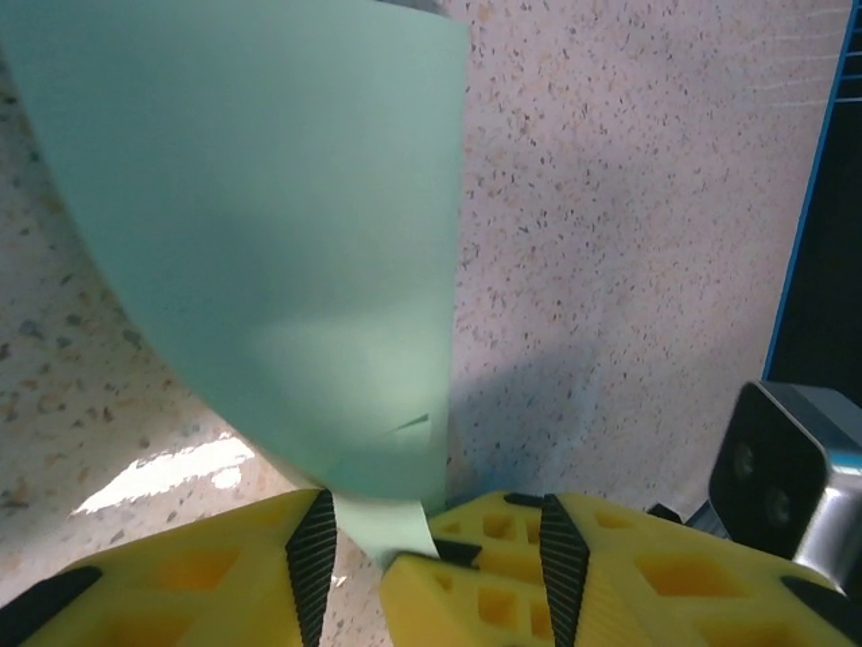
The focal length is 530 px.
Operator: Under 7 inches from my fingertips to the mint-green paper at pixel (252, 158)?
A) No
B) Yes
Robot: B
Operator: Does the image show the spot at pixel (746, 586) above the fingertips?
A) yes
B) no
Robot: B
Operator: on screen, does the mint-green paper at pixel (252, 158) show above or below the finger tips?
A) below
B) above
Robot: B
